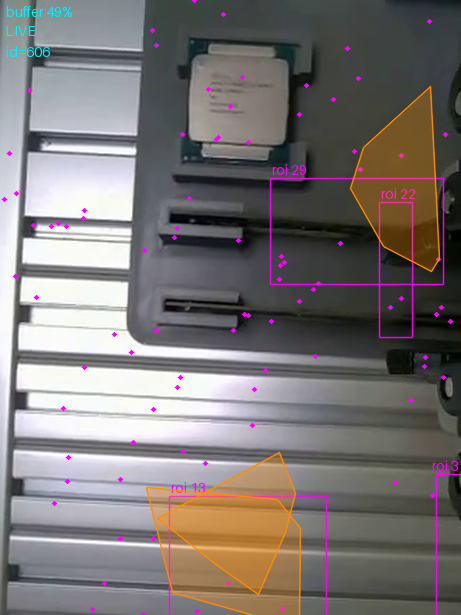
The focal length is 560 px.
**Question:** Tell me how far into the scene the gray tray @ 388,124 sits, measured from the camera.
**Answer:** 0.252 m

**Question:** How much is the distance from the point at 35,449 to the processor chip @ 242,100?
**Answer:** 0.180 m

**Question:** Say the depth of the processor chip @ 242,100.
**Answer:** 0.240 m

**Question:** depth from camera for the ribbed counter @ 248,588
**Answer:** 0.247 m

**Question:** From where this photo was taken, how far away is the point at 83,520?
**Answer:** 0.250 m

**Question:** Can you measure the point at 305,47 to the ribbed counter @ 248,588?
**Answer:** 0.243 m

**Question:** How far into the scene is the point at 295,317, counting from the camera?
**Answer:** 0.246 m

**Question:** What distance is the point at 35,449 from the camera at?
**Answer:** 0.253 m

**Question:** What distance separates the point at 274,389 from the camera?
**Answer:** 0.253 m

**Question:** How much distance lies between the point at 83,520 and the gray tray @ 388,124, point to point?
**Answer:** 0.227 m

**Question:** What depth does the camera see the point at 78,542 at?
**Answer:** 0.249 m

